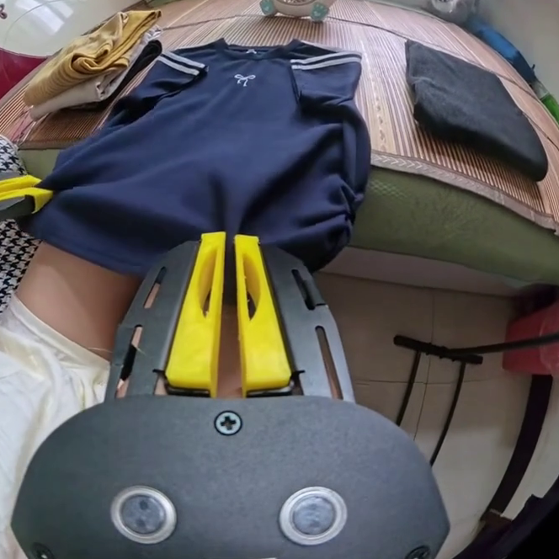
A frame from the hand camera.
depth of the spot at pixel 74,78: 24 cm
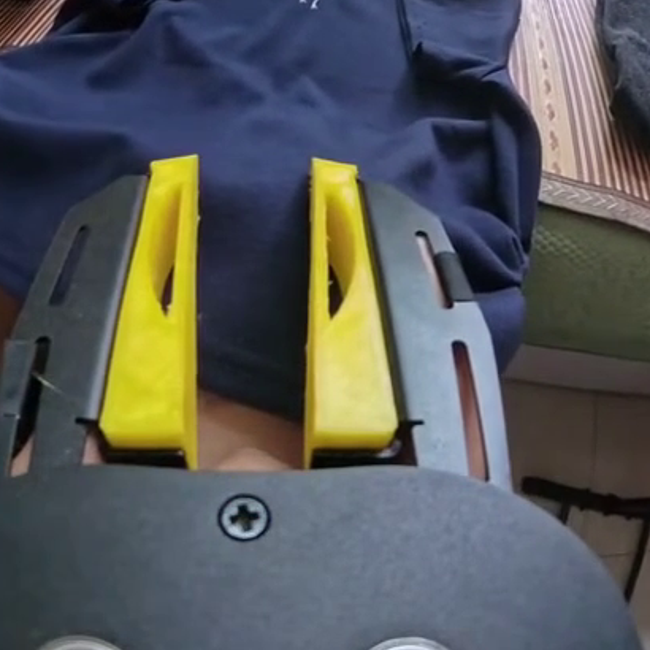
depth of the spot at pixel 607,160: 37 cm
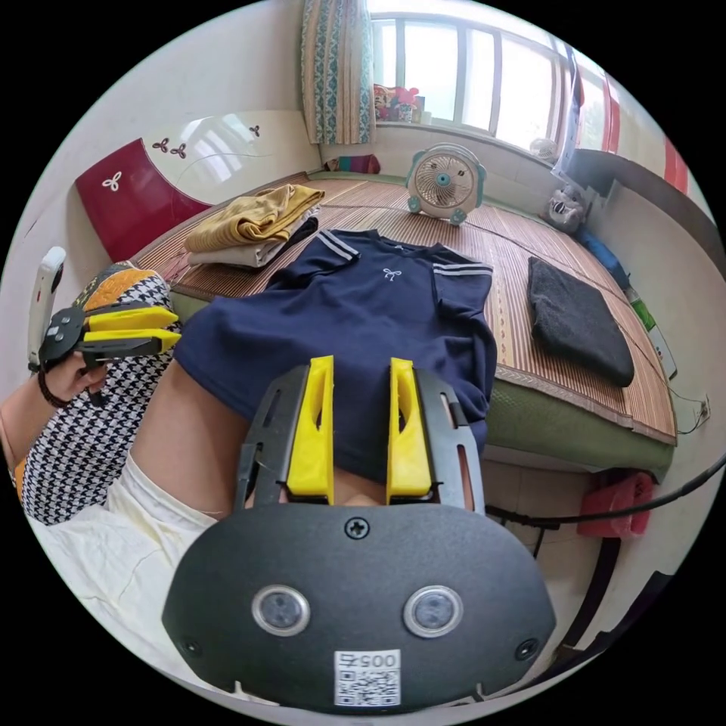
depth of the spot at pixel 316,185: 114 cm
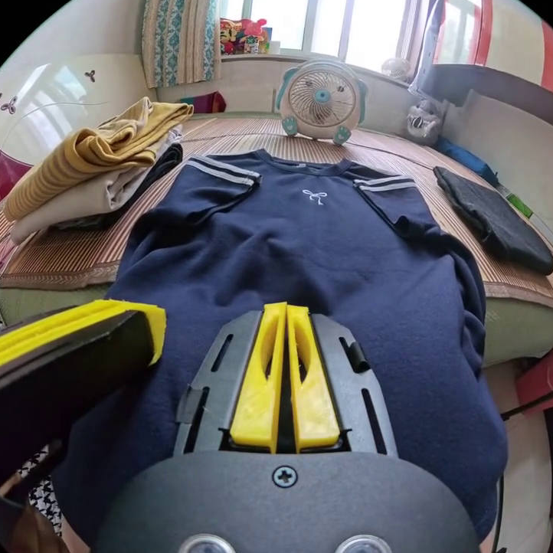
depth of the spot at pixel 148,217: 27 cm
